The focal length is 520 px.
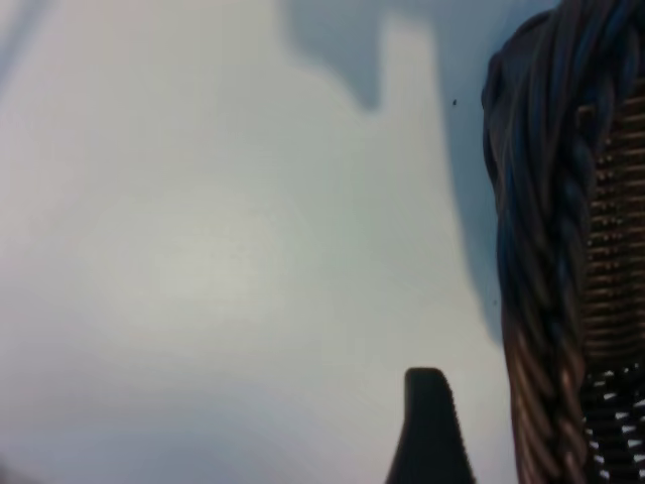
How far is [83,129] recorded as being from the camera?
0.172m

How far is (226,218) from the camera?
187 mm

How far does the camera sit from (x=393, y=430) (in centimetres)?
23.1

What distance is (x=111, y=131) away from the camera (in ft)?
0.566

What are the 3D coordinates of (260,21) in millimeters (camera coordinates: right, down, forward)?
(-21, -64, 163)

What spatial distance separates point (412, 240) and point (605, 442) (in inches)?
4.68

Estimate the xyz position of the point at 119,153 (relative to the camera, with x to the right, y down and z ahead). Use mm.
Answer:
(-70, -25, 176)

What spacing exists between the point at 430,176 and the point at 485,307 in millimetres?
61

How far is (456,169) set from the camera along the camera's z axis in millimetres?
185

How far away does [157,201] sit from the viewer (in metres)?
0.183

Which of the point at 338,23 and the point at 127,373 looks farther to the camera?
the point at 127,373

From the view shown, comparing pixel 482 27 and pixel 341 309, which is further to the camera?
pixel 341 309

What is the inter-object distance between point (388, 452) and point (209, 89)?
174mm

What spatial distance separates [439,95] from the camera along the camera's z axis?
0.573ft

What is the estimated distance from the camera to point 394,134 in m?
0.179

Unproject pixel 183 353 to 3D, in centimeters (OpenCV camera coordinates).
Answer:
(-5.8, 5.0, 20.8)

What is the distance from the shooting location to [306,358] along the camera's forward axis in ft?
0.699

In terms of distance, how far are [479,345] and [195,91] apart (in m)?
0.148

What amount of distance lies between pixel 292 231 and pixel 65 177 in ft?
0.260

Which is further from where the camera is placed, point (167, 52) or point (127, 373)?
point (127, 373)

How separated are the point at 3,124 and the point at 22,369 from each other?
97mm
